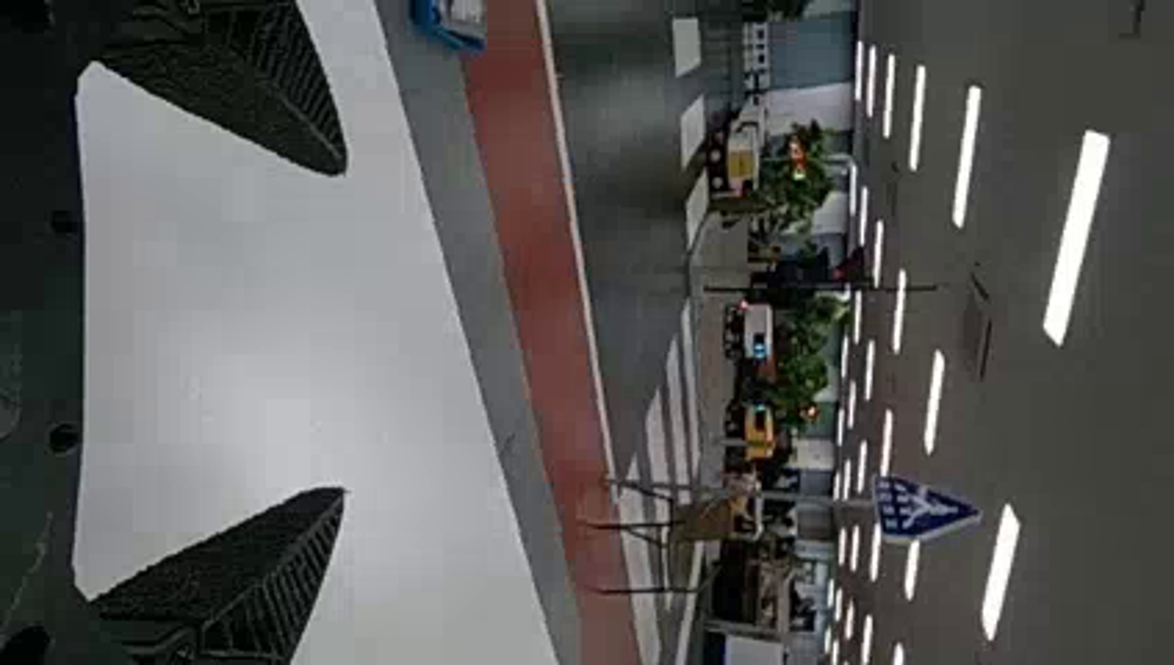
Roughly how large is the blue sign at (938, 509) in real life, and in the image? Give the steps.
Actual span: about 48.8 cm
Edges: (876, 509), (978, 509)
Span in the image = 978 - 876 = 102 px
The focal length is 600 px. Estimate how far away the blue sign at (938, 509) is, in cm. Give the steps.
Distance from the camera = focal length * actual span / span in the image = 600 * 48.8 / 102 = 287.1 cm
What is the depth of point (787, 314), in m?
9.248
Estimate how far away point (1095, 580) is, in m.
3.400
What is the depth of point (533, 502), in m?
2.696
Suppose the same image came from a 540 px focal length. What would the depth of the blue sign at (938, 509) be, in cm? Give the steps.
Distance from the camera = focal length * actual span / span in the image = 540 * 48.8 / 102 = 258.4 cm
